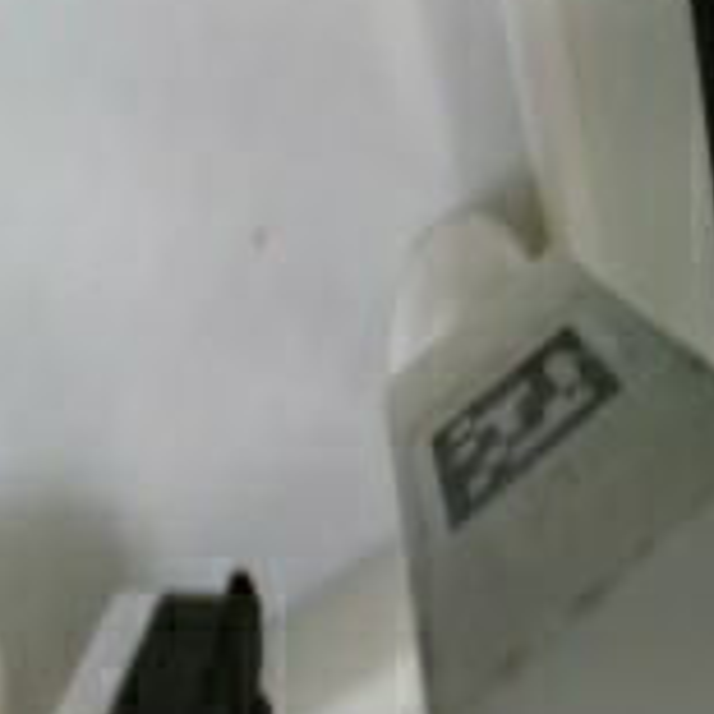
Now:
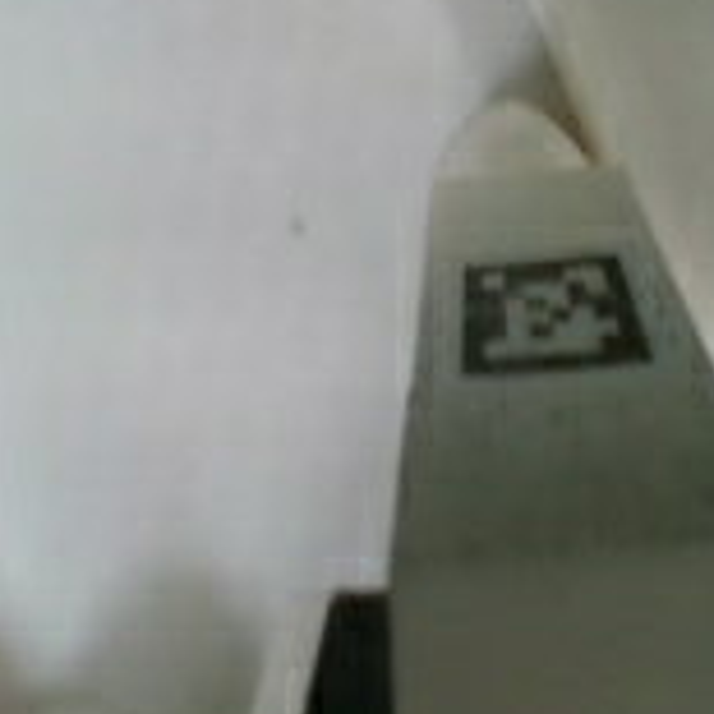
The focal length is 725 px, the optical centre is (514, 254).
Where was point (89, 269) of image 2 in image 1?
[40, 254]
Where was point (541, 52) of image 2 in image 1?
[523, 169]
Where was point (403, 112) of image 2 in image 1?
[384, 191]
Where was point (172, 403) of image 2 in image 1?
[114, 412]
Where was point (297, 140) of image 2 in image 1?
[274, 187]
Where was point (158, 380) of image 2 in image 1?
[102, 385]
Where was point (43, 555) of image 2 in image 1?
out of view
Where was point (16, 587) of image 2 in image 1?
out of view
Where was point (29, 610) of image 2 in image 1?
out of view
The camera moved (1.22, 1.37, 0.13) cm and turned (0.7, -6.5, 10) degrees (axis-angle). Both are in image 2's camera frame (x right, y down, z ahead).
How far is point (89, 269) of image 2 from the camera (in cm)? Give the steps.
In image 1: (40, 254)
Lens distortion: small
Corrected for the turn = (40, 254) rotated by (-0.7, 6.5, -10) degrees = (156, 333)
Shift in x = 156 − 89 = 67 px
Pixels from centre = 156 − 514 = -358 px
Depth = (focal length × move right − pixels from centre × move ahead) ÷ shift = (725 × 1.22 − (-358) × 0.13) ÷ 67 = (884.5 − (-46.54)) ÷ 67 = 931.04 ÷ 67 = 13.9 cm
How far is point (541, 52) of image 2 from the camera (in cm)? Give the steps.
In image 1: (523, 169)
Lens distortion: small, but non-square pixels can throw off triangulation
Estimated depth ≈ 14.4 cm
